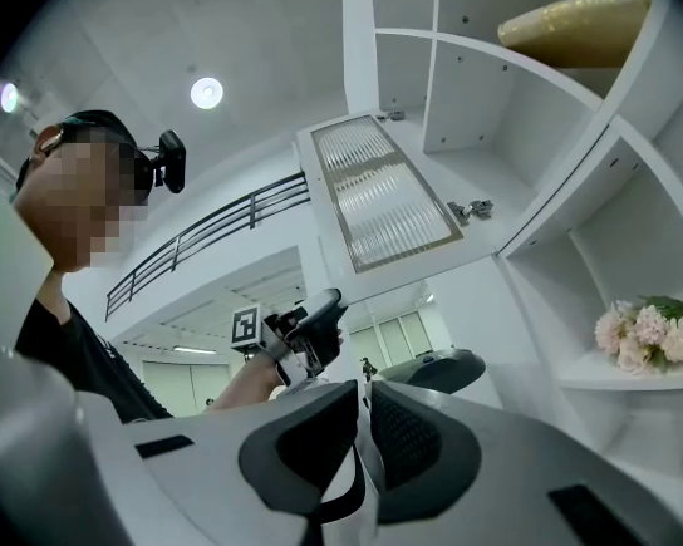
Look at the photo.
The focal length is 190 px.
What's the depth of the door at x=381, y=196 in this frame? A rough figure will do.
39 cm.
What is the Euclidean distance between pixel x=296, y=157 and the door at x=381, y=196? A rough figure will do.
367 cm.
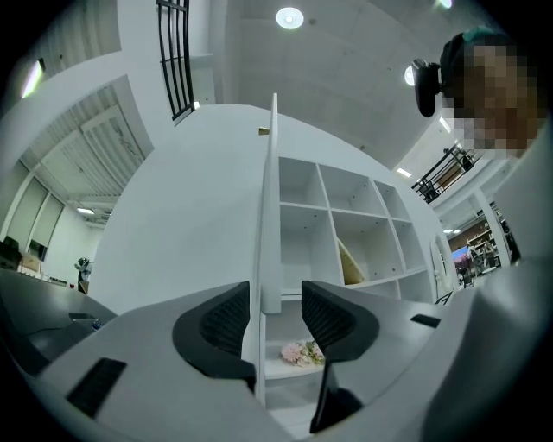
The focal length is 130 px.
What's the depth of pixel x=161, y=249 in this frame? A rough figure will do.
57 cm.
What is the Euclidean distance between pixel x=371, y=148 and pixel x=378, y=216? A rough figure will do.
545 cm.
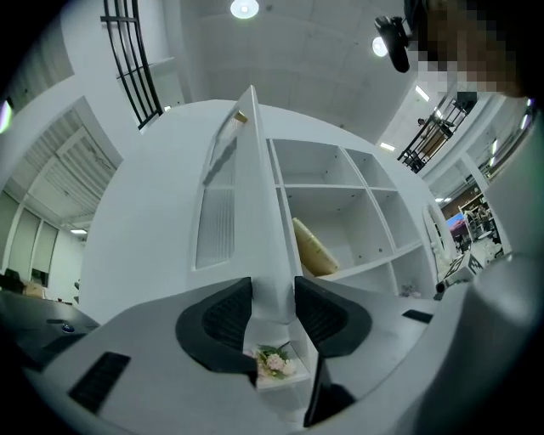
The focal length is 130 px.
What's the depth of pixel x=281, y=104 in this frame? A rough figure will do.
345 cm.
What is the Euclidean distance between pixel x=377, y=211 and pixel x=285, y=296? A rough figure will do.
59 cm.
